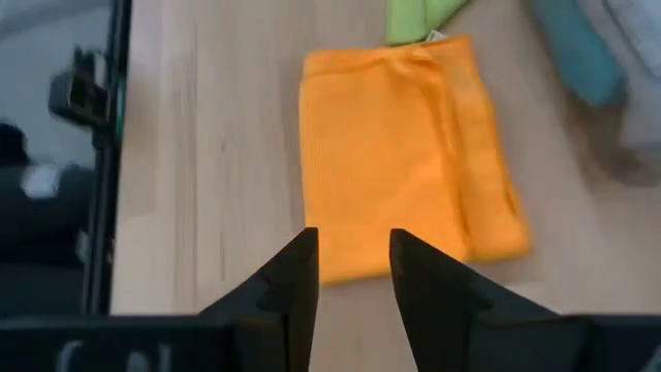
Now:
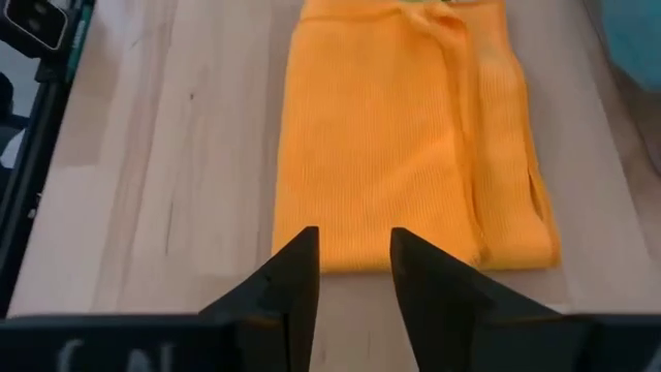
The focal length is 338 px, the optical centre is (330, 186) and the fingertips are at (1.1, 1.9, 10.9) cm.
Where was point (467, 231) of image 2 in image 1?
[458, 235]
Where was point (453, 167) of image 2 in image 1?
[443, 183]
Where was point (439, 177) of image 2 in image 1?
[432, 193]
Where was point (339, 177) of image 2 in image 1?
[351, 202]
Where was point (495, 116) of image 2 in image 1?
[471, 136]
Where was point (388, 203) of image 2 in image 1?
[393, 219]
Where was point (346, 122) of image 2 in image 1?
[352, 156]
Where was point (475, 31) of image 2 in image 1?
[448, 67]
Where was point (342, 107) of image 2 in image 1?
[347, 145]
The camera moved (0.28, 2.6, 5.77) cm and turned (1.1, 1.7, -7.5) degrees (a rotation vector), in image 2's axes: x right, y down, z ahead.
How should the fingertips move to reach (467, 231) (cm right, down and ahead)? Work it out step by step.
In image 1: (458, 235)
Lens distortion: small
Without the rotation = (458, 235) rotated by (-1.1, -1.7, 7.5) degrees = (439, 257)
Disparity in x = 439 − 467 = -28 px
Pixels from centre = 439 − 330 = 109 px
Depth = (focal length × move right − pixels from centre × move ahead) / disparity = (338 × 0.28 − 109 × 5.77) / (-28) = (94.64 − 628.93) / (-28) = -534.29 / (-28) = 19.1 cm
Right of the camera = (x − centre x) × depth / focal length = (467 − 330) × 19.1 / 338 = 7.7 cm
Down from the camera = (y − centre y) × depth / focal length = (231 − 186) × 19.1 / 338 = 2.5 cm
Offset = (right, down, depth) − fingertips = (7.7, 2.5, 19.1) − (1.1, 1.9, 10.9) = (6.6, 0.6, 8.2) cm
Between the fingers? no
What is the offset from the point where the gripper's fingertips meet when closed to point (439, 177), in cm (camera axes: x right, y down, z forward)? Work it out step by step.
In image 1: (432, 193)
Lens distortion: small
Without the rotation = (432, 193) rotated by (-1.1, -1.7, 7.5) degrees = (419, 212)
Disparity in y = 212 − 177 = 35 px
Pixels from centre = 212 − 186 = 26 px
Depth = (focal length × move down − pixels from centre × move ahead) / disparity = (338 × 2.6 − 26 × 5.77) / 35 = (878.8 − 150.02) / 35 = 728.78 / 35 = 20.8 cm
Right of the camera = (x − centre x) × depth / focal length = (439 − 330) × 20.8 / 338 = 6.7 cm
Down from the camera = (y − centre y) × depth / focal length = (177 − 186) × 20.8 / 338 = -0.6 cm
Offset = (right, down, depth) − fingertips = (6.7, -0.6, 20.8) − (1.1, 1.9, 10.9) = (5.6, -2.5, 9.9) cm
Between the fingers? no
